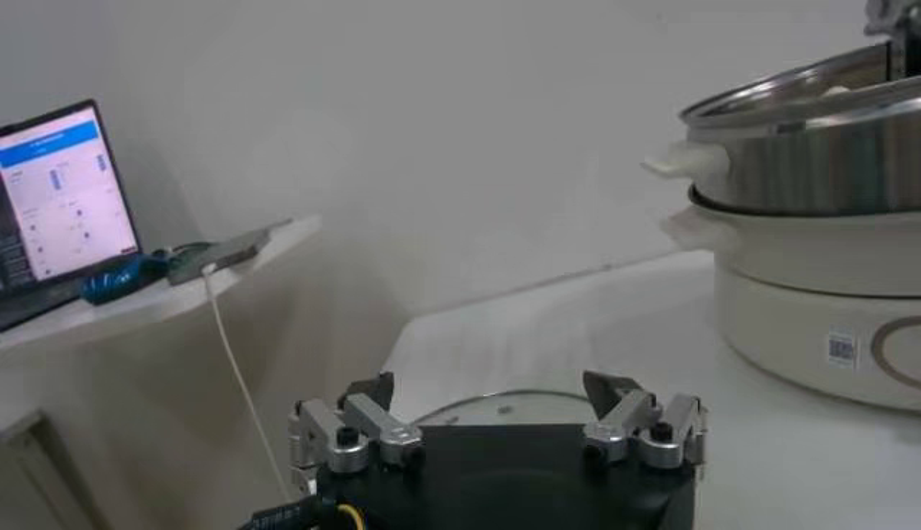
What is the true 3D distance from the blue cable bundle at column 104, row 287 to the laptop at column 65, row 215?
36.9 centimeters
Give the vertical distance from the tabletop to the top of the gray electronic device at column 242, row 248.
21.4 centimeters
